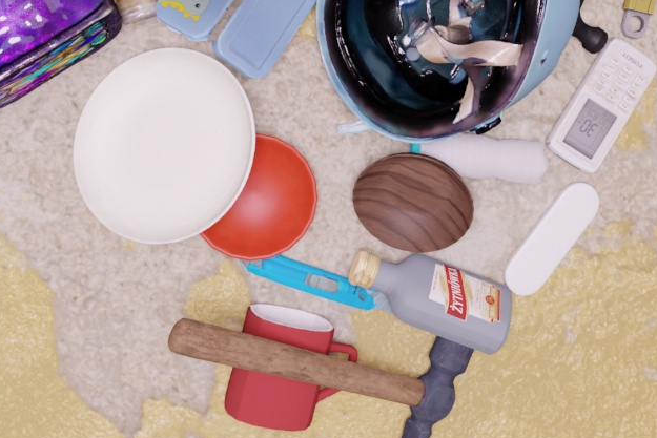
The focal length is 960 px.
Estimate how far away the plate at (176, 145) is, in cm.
89.7
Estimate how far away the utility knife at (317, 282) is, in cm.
96.2
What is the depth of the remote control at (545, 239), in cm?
99.9
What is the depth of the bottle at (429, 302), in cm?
95.1
